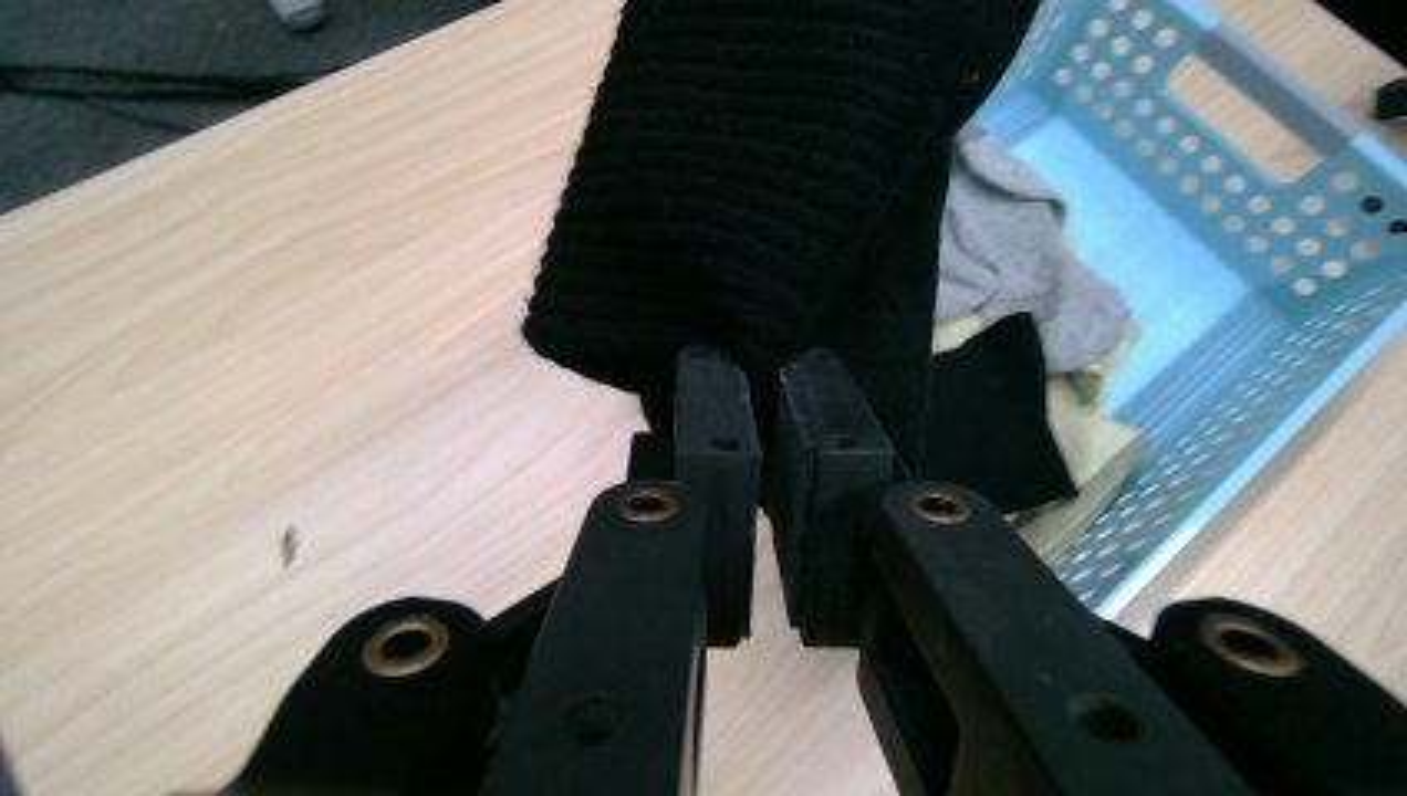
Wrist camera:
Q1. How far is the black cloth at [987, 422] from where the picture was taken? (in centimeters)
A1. 31.6 centimetres.

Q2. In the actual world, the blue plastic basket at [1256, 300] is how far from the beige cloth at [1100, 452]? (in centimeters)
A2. 16.0 centimetres.

